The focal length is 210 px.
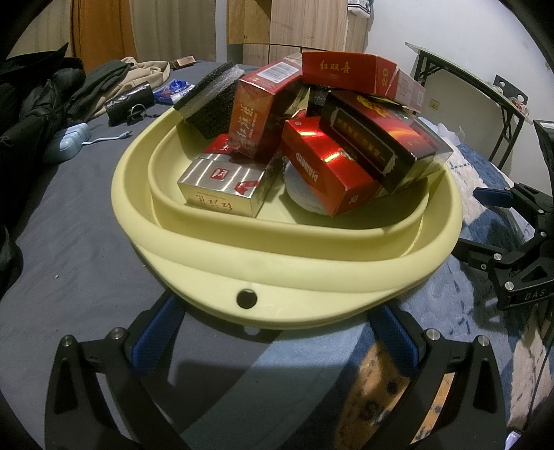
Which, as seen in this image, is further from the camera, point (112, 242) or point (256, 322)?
point (112, 242)

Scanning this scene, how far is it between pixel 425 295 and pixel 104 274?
0.207 metres

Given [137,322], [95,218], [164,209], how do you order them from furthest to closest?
[95,218]
[164,209]
[137,322]

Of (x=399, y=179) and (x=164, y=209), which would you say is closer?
(x=399, y=179)

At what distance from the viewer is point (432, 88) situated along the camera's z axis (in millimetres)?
1168

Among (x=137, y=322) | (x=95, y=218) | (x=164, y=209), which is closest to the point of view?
(x=137, y=322)

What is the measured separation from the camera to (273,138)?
0.426ft

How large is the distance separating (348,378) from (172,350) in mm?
87

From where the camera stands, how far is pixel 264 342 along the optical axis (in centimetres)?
9.1

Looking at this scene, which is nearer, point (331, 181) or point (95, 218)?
point (331, 181)

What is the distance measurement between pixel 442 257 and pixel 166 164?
7.52 inches

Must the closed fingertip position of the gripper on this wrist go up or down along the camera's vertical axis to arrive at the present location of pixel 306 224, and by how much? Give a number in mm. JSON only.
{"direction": "up", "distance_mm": 37}

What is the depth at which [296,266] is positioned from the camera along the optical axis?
0.075 m

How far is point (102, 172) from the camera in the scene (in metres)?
0.168

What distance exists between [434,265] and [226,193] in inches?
4.54

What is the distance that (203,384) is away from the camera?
0.077 m

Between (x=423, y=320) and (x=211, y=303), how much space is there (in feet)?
0.373

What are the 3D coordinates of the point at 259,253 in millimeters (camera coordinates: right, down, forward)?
(-6, 10, 79)

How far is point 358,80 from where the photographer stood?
83 mm

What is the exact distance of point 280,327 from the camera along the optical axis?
74mm

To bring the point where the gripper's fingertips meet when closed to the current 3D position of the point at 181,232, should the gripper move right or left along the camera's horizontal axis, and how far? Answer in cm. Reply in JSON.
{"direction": "left", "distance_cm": 5.3}

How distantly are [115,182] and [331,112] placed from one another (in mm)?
134

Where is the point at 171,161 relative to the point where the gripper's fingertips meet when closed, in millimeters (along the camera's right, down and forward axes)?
(-86, -89, 26)

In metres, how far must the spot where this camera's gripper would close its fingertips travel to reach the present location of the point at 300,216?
0.046

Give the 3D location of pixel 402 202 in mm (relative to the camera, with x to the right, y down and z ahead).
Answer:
(82, -16, 121)

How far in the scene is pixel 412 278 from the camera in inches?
2.90

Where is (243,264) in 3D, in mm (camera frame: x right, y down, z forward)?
(-11, 13, 76)
